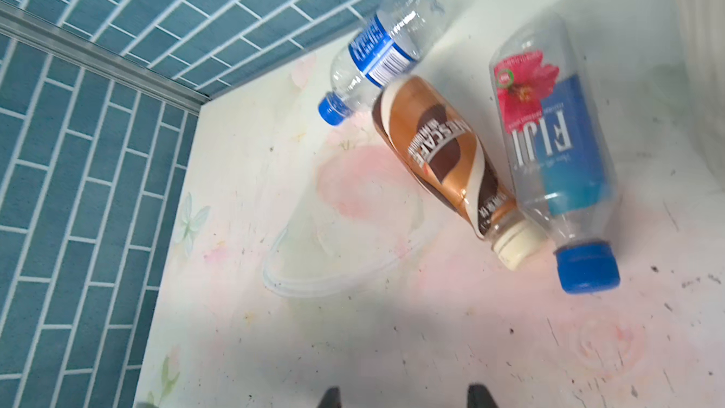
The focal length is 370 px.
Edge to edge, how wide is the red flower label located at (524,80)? About 4cm.
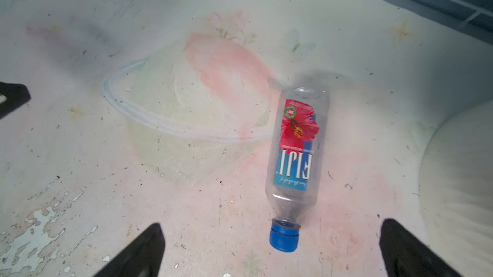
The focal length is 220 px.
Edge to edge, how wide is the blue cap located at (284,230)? About 3cm.
